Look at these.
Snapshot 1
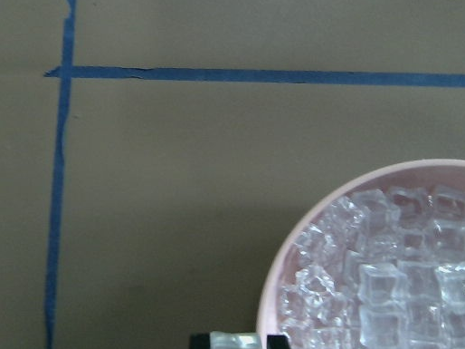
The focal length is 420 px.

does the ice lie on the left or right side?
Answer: right
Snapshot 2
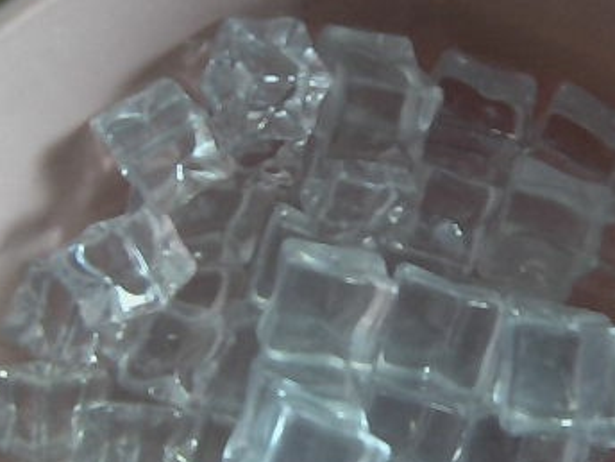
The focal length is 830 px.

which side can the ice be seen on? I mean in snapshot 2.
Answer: left
